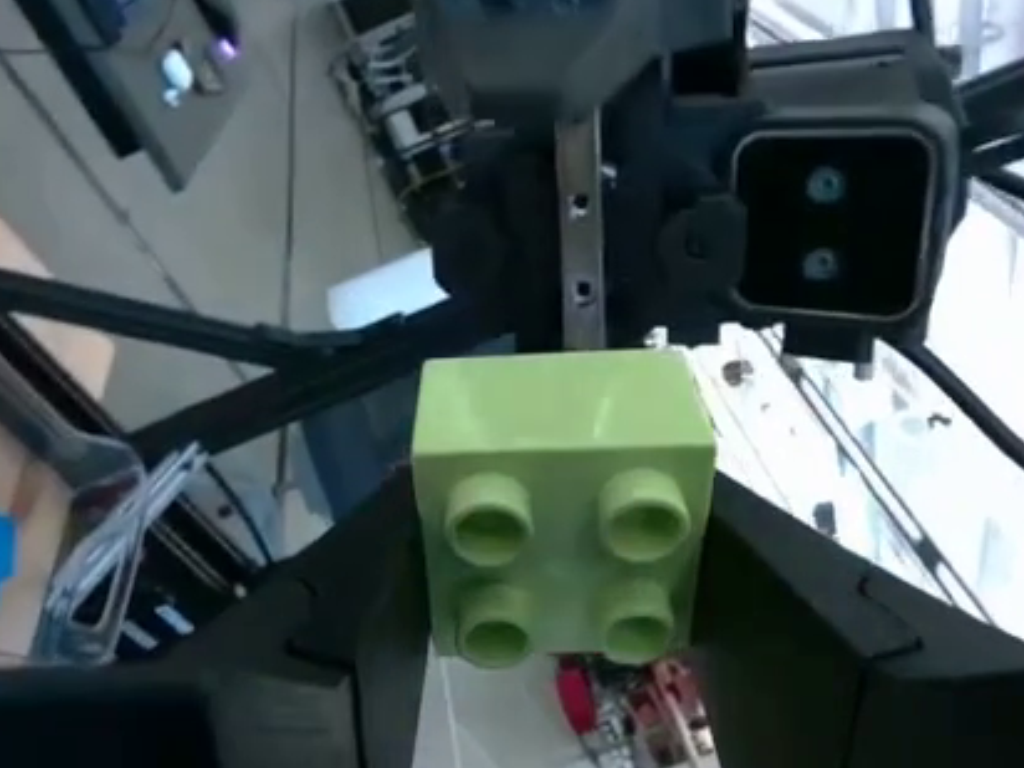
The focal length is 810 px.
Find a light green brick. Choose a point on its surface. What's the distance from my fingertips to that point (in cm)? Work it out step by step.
Where the fingertips would meet: at (556, 496), depth ≈ 11.0 cm
Light green brick: at (565, 451), depth ≈ 8.0 cm
Forward = object depth - fingertip depth = 8.0 - 11.0 = -3.0 cm
Right of the fingertips ≈ -0.2 cm
Down from the fingertips ≈ -1.0 cm
Distance = √(forward² + right² + down²) = √((-3.0)² + (-0.2)² + (-1.0)²) = 3.2 cm
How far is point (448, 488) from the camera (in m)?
0.08
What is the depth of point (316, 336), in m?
0.61
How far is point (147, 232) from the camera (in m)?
2.82
